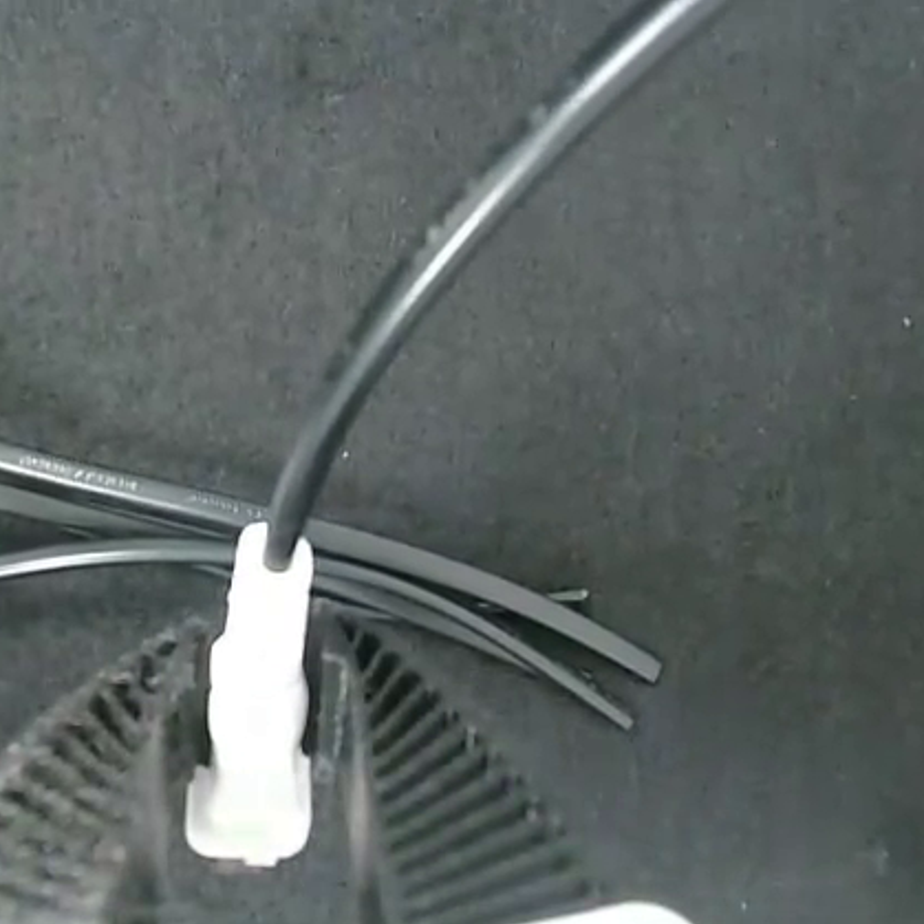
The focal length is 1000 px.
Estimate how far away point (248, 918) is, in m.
0.182
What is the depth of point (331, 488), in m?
0.188
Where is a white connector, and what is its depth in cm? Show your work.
Pixel: (245, 801)
Edge pixels: (211, 694), (308, 695)
Span in pixels = √((308 - 211)² + (695 - 694)²) = 97 px
True span ≈ 1.2 cm
Depth = focal length · true span / span in pixels = 1000 · 1.2 / 97 = 12.4 cm
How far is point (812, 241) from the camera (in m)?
0.189
